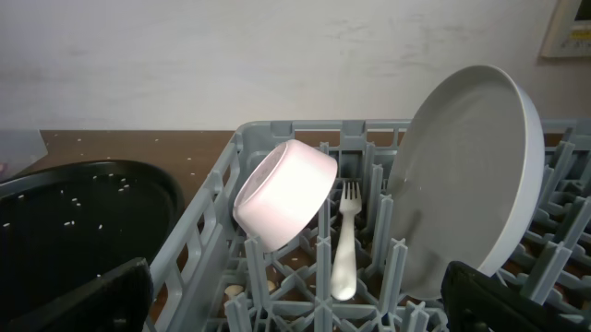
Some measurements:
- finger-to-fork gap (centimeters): 18
